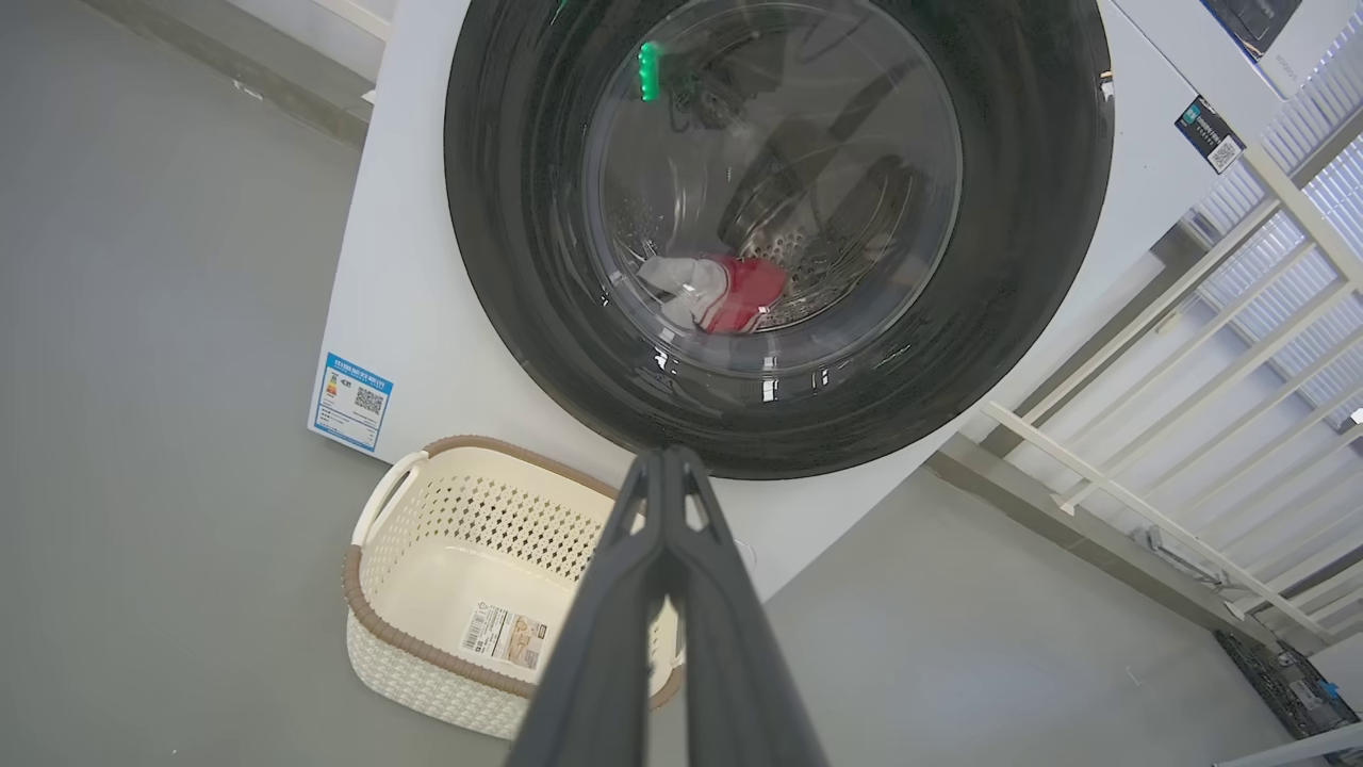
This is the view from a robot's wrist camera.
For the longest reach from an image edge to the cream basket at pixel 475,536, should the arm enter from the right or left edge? Right.
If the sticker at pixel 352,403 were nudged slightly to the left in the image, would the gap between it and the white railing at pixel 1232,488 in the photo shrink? No.
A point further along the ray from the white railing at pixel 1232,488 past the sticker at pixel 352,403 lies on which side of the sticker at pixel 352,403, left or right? Left.
